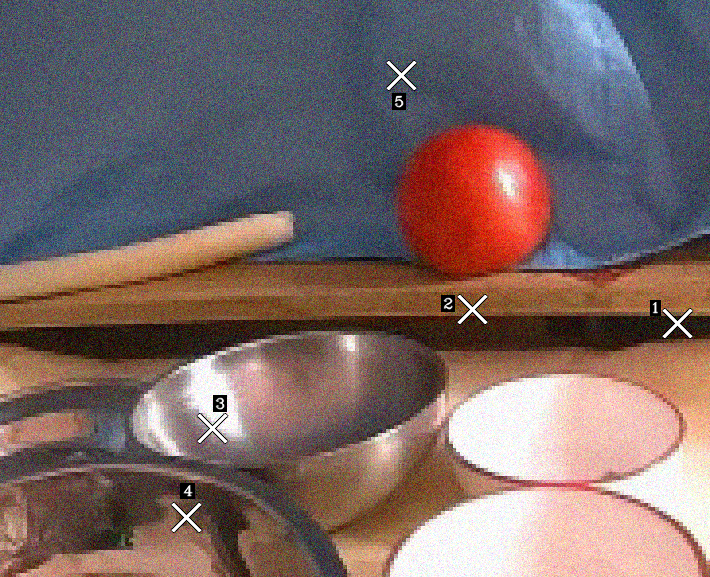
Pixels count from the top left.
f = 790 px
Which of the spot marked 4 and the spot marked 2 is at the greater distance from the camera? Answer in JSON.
{"value": "spot marked 2"}
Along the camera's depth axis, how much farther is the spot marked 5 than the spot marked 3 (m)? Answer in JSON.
{"value_m": 0.069}
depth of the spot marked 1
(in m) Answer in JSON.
{"value_m": 0.357}
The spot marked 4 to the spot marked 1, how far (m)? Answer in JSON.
{"value_m": 0.270}
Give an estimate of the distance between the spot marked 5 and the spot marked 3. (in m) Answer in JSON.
{"value_m": 0.200}
